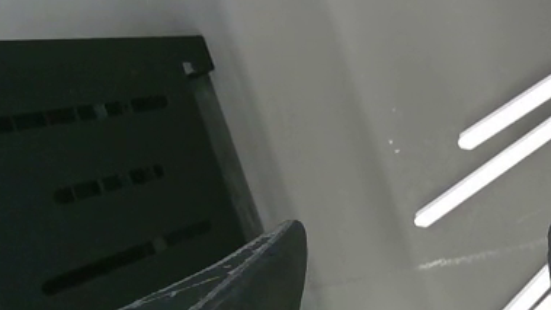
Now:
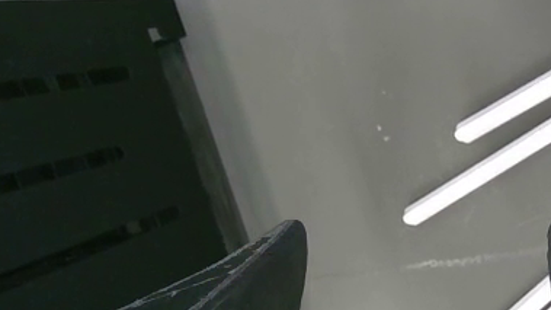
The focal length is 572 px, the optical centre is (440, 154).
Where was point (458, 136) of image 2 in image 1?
[461, 144]
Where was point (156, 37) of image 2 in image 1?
[189, 70]
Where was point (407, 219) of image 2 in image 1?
[418, 222]
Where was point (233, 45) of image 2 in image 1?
[257, 75]
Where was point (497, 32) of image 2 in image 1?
[492, 52]
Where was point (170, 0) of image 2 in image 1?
[200, 38]
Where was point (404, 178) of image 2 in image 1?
[414, 185]
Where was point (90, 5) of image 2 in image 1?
[134, 42]
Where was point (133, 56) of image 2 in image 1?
[169, 86]
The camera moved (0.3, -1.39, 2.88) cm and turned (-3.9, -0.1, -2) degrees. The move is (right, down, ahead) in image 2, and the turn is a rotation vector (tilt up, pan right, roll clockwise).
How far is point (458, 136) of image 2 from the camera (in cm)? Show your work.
In image 1: (461, 144)
Lens distortion: small
Corrected for the turn = (461, 144) rotated by (3.9, 0.1, 2) degrees = (463, 106)
Shift in y = 106 - 136 = -30 px
Pixels from centre = 106 - 154 = -48 px
Depth = (focal length * move down - pixels from centre * move ahead) / shift = (572 * (-1.39) - (-48) * 2.88) / (-30) = (-795.08 - (-138.24)) / (-30) = -656.84 / (-30) = 21.9 cm
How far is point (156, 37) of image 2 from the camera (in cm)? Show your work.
In image 1: (189, 70)
Lens distortion: small
Corrected for the turn = (189, 70) rotated by (3.9, 0.1, 2) degrees = (191, 21)
Shift in x = 191 - 156 = 35 px
Pixels from centre = 191 - 440 = -249 px
Depth = (focal length * move right - pixels from centre * move ahead) / shift = (572 * 0.3 - (-249) * 2.88) / 35 = (171.6 - (-717.12)) / 35 = 888.72 / 35 = 25.4 cm
